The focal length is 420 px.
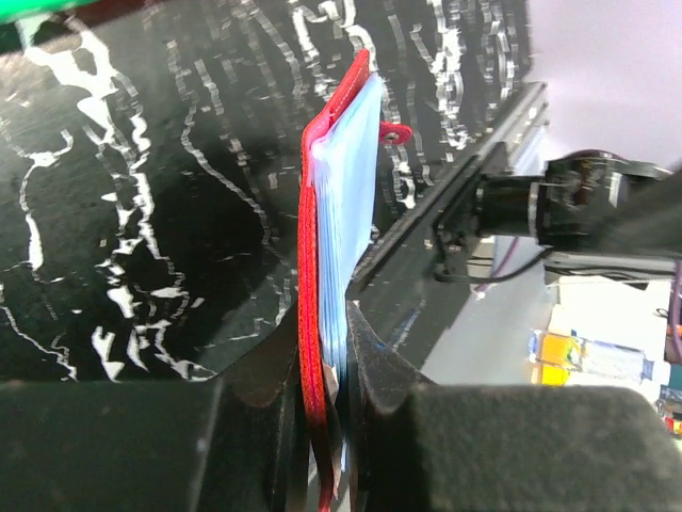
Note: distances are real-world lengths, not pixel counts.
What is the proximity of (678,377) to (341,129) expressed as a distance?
3101 mm

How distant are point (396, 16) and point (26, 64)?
0.835 ft

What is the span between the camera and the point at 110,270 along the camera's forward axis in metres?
0.168

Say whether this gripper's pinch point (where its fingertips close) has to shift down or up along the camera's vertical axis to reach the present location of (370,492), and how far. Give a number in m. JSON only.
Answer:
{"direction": "down", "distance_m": 0.022}

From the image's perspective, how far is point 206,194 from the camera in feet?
0.654

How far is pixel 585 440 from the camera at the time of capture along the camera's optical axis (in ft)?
0.101

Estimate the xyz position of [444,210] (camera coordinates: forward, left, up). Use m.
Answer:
(0.393, -0.105, 0.046)

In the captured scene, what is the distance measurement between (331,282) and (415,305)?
28.2 centimetres

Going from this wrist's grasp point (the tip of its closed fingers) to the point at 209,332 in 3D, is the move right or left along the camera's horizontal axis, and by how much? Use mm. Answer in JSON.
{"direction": "left", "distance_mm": 59}

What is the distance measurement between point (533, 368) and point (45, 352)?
2.418ft

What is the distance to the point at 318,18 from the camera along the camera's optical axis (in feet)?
0.809

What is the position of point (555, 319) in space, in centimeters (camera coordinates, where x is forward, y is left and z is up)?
(79.2, -42.5, -11.4)

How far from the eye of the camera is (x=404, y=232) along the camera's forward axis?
346 mm

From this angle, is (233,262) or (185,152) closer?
(185,152)

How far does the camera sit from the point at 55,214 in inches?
5.96

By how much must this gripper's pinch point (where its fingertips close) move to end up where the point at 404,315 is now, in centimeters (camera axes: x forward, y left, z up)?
(20.8, -6.3, -2.9)

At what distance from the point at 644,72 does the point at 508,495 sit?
0.682 m

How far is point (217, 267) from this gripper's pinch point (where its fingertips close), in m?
0.082

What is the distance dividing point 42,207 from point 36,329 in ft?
0.144

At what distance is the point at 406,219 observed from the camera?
34.6 cm

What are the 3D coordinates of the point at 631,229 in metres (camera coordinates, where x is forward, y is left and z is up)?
(0.139, -0.101, 0.010)

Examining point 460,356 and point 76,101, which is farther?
point 460,356

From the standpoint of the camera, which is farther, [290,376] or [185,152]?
[185,152]

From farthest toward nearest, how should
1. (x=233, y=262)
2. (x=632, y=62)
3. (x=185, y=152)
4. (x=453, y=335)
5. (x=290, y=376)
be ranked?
(x=632, y=62), (x=453, y=335), (x=233, y=262), (x=185, y=152), (x=290, y=376)

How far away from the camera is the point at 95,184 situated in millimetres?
161

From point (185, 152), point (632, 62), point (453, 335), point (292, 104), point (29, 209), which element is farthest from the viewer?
point (632, 62)

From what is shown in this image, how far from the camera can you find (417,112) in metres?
0.343
